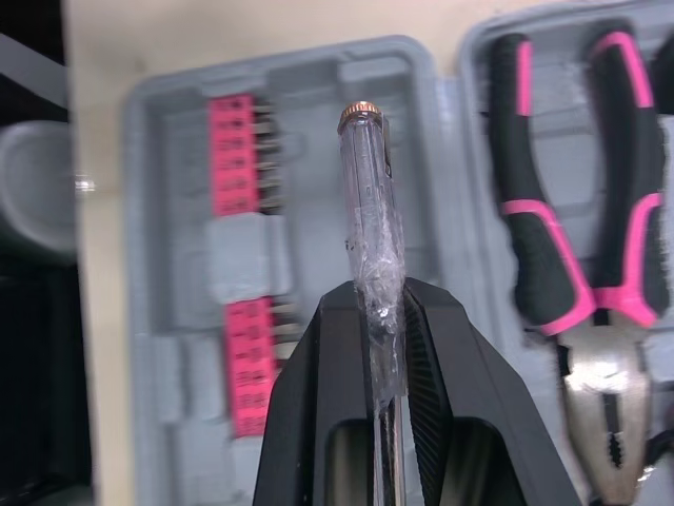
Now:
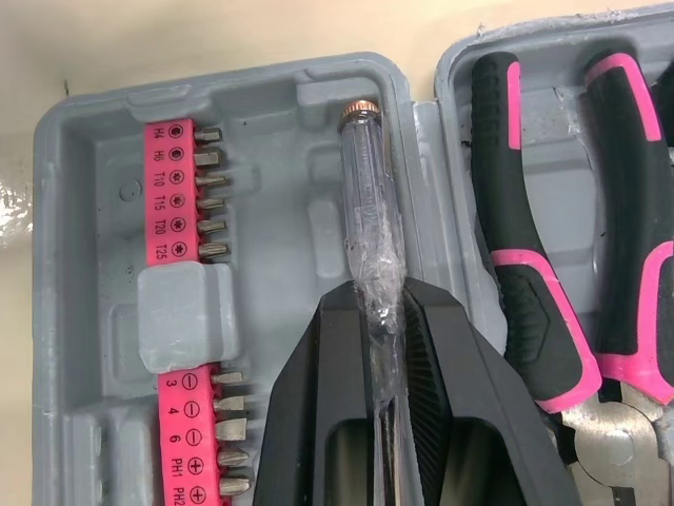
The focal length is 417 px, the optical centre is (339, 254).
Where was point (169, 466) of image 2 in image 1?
[236, 378]
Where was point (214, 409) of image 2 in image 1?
[271, 333]
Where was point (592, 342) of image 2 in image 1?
[588, 276]
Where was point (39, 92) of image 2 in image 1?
[115, 74]
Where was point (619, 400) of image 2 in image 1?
[609, 324]
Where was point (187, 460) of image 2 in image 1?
[251, 373]
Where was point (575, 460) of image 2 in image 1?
[569, 373]
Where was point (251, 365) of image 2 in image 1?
[301, 299]
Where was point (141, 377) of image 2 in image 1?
[209, 310]
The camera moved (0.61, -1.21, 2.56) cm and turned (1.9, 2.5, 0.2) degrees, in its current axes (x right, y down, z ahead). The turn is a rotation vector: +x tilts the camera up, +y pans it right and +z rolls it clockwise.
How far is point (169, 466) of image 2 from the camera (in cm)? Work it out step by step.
Same point in image 1: (236, 378)
Lens distortion: small
Corrected for the turn = (236, 378) rotated by (-1.9, -2.5, -0.2) degrees = (216, 395)
Disparity in y = 395 − 466 = -71 px
Pixels from centre = 395 − 254 = 141 px
Depth = (focal length × move down − pixels from centre × move ahead) / disparity = (417 × (-1.21) − 141 × 2.56) / (-71) = (-504.57 − 360.96) / (-71) = -865.53 / (-71) = 12.2 cm
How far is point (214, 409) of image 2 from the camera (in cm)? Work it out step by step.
Same point in image 1: (271, 333)
Lens distortion: small
Corrected for the turn = (271, 333) rotated by (-1.9, -2.5, -0.2) degrees = (252, 348)
Disparity in y = 348 − 409 = -61 px
Pixels from centre = 348 − 254 = 94 px
Depth = (focal length × move down − pixels from centre × move ahead) / disparity = (417 × (-1.21) − 94 × 2.56) / (-61) = (-504.57 − 240.64) / (-61) = -745.21 / (-61) = 12.2 cm
